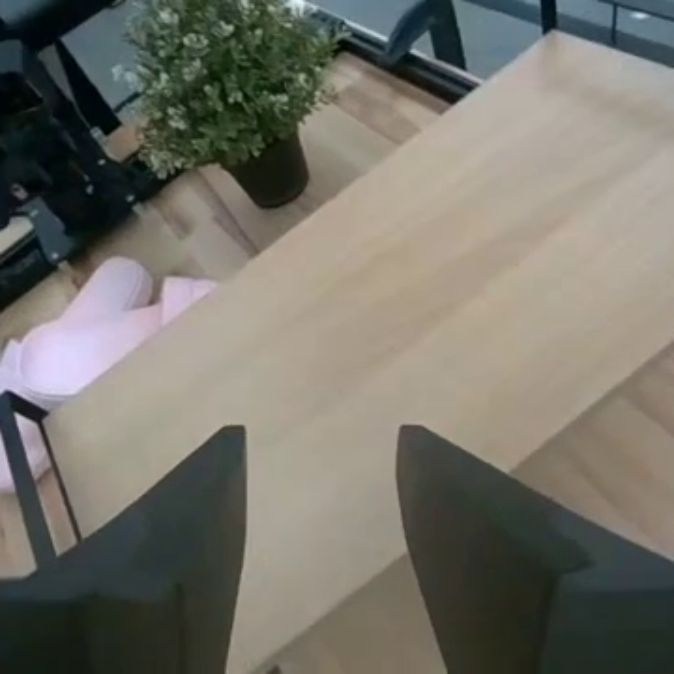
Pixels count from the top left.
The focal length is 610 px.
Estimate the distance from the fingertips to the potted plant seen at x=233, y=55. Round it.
About 0.43 m.

